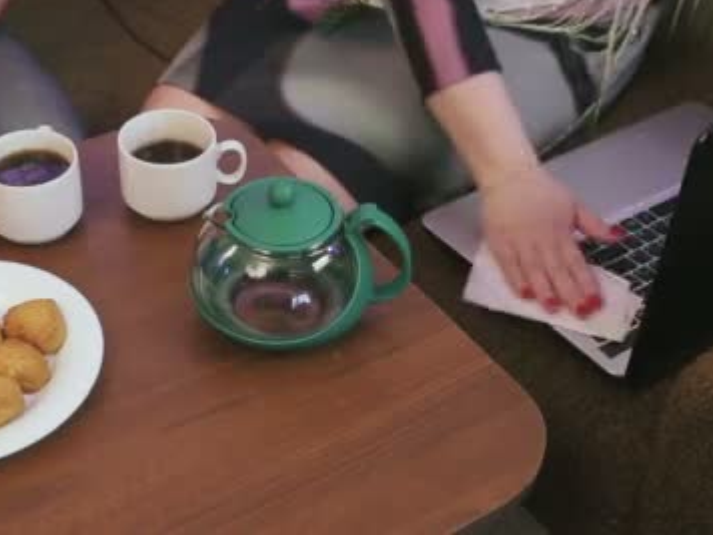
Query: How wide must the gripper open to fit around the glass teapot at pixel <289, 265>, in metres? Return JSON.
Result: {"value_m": 0.18}
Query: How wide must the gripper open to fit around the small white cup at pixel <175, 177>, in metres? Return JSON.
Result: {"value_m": 0.11}
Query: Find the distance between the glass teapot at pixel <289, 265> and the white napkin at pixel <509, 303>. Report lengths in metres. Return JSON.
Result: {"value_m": 0.28}
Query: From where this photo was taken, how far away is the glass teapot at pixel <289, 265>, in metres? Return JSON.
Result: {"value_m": 1.47}
